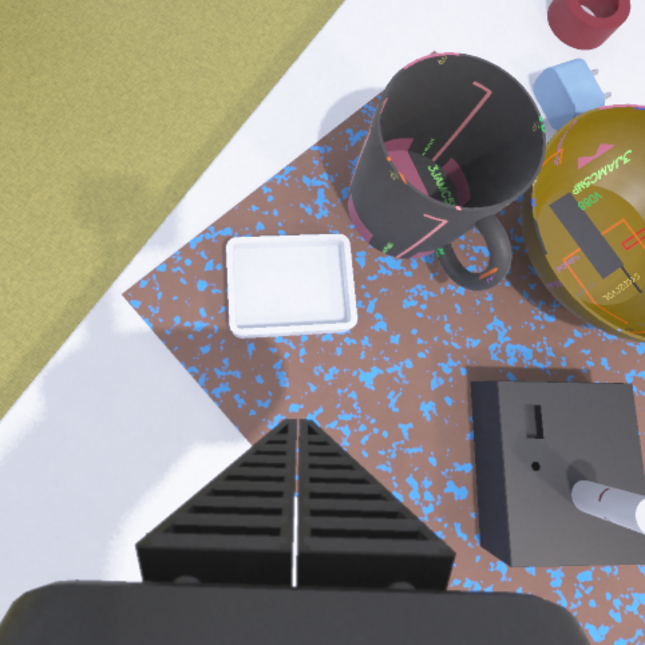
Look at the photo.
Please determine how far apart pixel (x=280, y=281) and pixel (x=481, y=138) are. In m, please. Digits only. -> 0.141
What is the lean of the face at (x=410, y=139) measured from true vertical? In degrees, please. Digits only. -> 4
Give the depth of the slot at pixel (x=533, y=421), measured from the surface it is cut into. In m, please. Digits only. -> 0.006
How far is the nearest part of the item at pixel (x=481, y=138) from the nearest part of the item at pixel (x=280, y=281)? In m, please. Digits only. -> 0.013
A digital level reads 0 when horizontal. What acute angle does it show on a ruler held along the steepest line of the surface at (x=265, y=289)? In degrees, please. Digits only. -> 0
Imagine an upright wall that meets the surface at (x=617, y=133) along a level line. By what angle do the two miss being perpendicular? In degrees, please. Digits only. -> 60
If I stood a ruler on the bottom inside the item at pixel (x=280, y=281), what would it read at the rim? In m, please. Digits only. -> 0.011
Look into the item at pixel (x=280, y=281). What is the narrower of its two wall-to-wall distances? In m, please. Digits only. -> 0.050
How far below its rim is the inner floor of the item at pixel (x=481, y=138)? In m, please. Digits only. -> 0.077
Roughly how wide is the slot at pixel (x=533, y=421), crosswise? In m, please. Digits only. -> 0.010
